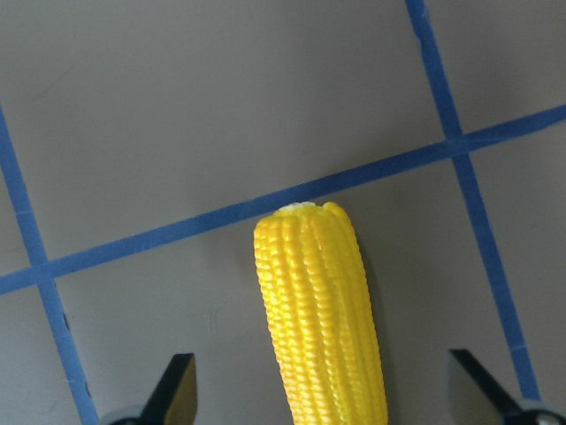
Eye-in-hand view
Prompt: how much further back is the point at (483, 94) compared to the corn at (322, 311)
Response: 3 centimeters.

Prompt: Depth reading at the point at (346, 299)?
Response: 19 centimeters.

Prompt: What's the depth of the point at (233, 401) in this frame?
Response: 23 centimeters.

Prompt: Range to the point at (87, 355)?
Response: 23 centimeters.

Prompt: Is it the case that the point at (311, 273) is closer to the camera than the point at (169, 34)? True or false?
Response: True.

